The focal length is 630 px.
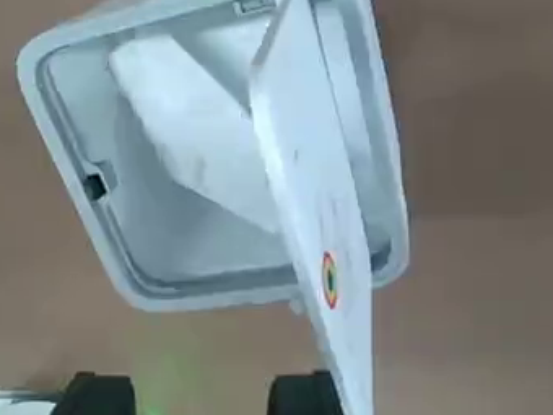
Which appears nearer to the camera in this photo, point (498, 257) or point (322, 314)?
point (322, 314)

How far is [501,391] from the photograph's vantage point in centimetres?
47.6

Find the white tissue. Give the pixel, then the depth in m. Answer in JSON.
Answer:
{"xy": [182, 124], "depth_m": 0.299}

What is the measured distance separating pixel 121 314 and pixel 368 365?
12.48 inches

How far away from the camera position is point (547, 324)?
0.44 metres

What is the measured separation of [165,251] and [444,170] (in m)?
0.18

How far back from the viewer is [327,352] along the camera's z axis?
0.18m

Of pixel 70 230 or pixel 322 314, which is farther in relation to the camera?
pixel 70 230

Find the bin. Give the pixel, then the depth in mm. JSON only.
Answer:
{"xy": [207, 277], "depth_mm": 335}

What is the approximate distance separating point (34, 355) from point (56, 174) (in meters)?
0.19

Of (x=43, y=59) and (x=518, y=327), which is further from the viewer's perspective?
(x=518, y=327)

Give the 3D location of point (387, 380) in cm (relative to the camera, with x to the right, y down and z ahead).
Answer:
(8.5, 13.2, 48.7)

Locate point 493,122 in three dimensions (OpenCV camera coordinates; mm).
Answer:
(125, -49, 370)

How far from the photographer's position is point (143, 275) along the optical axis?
324 mm

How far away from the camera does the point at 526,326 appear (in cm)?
44.2

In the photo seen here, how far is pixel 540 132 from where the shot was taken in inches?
14.51

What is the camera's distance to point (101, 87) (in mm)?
285

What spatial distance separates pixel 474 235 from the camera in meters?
0.41

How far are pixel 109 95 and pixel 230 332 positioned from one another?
252 mm
